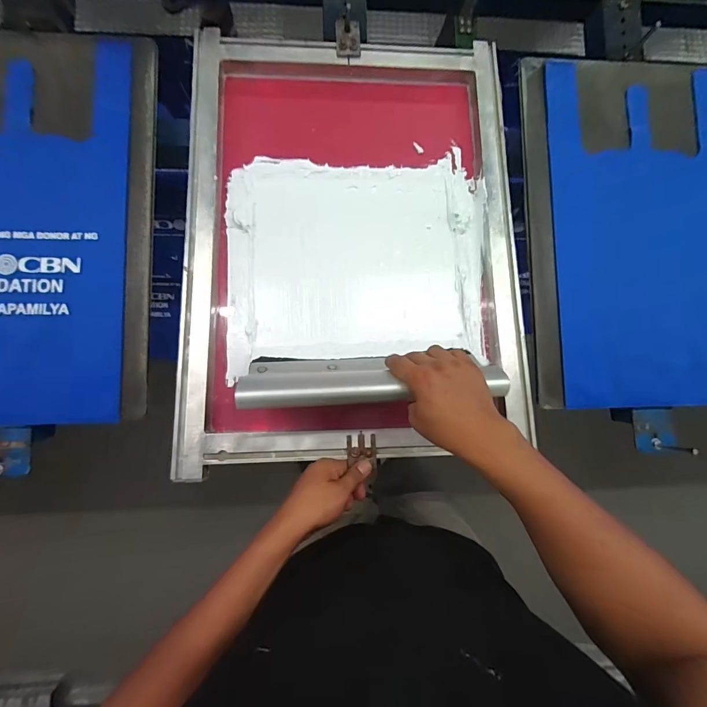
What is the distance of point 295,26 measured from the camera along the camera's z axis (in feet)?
4.70

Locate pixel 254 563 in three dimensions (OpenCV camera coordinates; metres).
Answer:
(-0.101, 0.216, 0.370)

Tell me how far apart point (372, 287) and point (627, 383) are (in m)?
0.49

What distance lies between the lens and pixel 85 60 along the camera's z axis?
0.56m

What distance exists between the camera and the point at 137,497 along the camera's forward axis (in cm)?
71.0

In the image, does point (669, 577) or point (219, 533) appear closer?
point (669, 577)

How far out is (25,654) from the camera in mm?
1213

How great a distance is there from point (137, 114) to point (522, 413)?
28.72 inches

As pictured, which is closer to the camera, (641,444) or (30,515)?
(641,444)

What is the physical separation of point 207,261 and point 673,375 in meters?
0.76

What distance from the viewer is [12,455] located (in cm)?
52.4

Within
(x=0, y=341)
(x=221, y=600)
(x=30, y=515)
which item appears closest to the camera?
(x=221, y=600)

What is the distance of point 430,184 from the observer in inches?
22.41

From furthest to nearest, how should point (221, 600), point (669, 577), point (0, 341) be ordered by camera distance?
point (0, 341) > point (221, 600) > point (669, 577)

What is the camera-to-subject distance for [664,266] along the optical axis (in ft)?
2.04

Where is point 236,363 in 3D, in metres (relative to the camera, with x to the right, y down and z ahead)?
(-0.163, 0.014, 0.503)

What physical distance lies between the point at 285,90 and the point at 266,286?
31.5cm

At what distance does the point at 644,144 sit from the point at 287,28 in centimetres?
144.7

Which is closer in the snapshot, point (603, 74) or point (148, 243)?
point (148, 243)

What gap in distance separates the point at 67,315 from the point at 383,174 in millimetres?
526

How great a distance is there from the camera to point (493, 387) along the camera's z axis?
42.3 cm

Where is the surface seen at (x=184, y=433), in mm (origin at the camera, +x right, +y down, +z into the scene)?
(-217, 103, 463)

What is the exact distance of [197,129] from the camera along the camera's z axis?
1.709 ft
